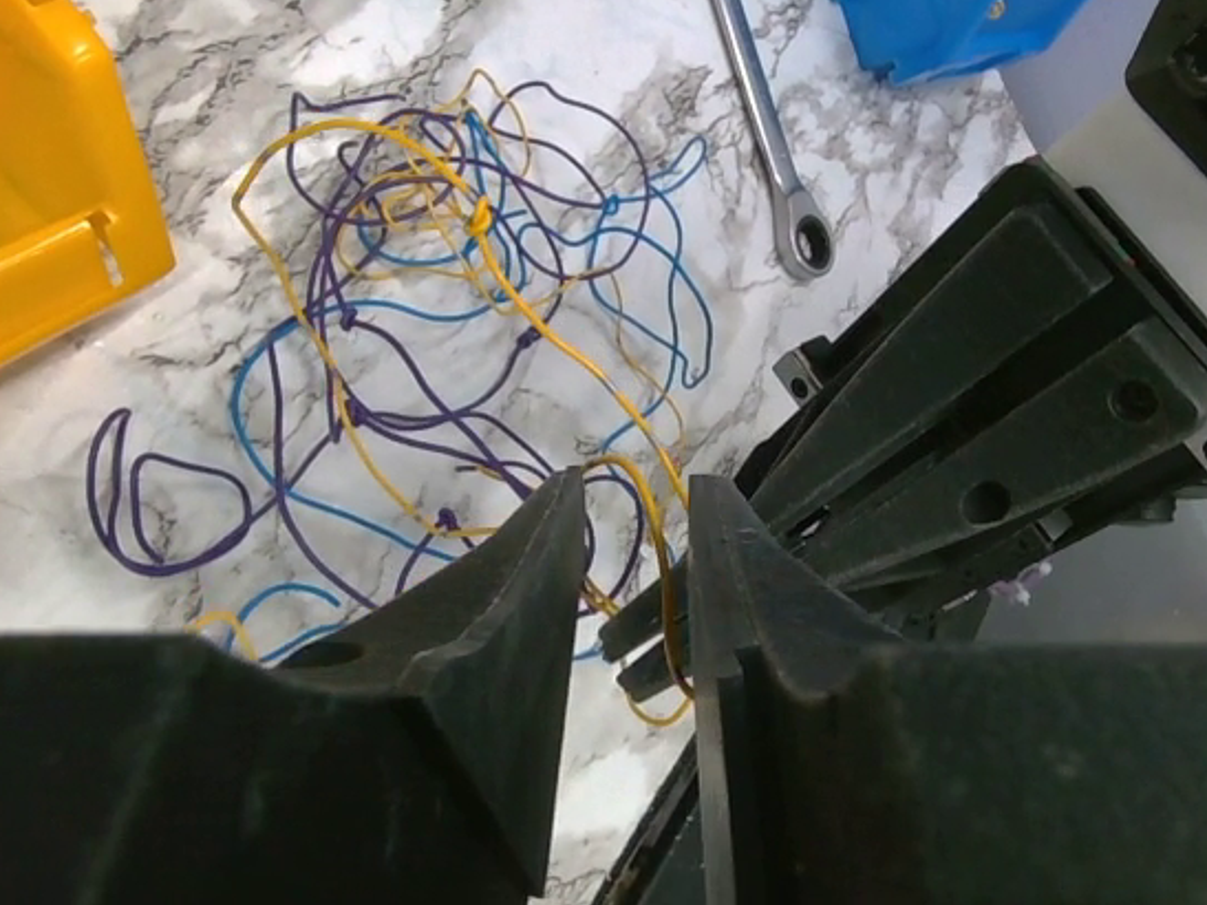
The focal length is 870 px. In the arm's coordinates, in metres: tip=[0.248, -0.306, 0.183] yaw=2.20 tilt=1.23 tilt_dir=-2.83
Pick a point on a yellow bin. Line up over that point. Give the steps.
Yellow bin: at (67, 235)
Going straight down, the gripper lands at: (305, 541)
Error right in the image ~ -0.078 m
Error up in the image ~ 0.064 m
Image right, in the arm's axes = (cos(yaw), sin(yaw)) = (cos(2.20), sin(2.20)) = (-0.589, 0.808)
Image up, in the arm's axes = (-sin(yaw), cos(yaw)) = (-0.808, -0.589)
Move = error right * image right + error up * image up = -0.078 * (-0.589, 0.808) + 0.064 * (-0.808, -0.589) = (-0.006, -0.101) m
Goal = tip + move = (0.248, -0.306) + (-0.006, -0.101) = (0.242, -0.407) m
Length of the move = sqrt((-0.006)**2 + (-0.101)**2) = 0.101 m
Lined up before moving (within 0.02 m)? 0.101 >= 0.02, so no
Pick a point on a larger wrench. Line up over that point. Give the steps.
Larger wrench: at (793, 201)
Going straight down, the gripper lands at: (305, 541)
Error right in the image ~ 0.219 m
Error up in the image ~ 0.179 m
Image right, in the arm's axes = (cos(yaw), sin(yaw)) = (cos(2.20), sin(2.20)) = (-0.589, 0.808)
Image up, in the arm's axes = (-sin(yaw), cos(yaw)) = (-0.808, -0.589)
Move = error right * image right + error up * image up = 0.219 * (-0.589, 0.808) + 0.179 * (-0.808, -0.589) = (-0.274, 0.072) m
Goal = tip + move = (0.248, -0.306) + (-0.274, 0.072) = (-0.026, -0.234) m
Length of the move = sqrt((-0.274)**2 + 0.072**2) = 0.283 m
Lined up before moving (within 0.02 m)? 0.283 >= 0.02, so no
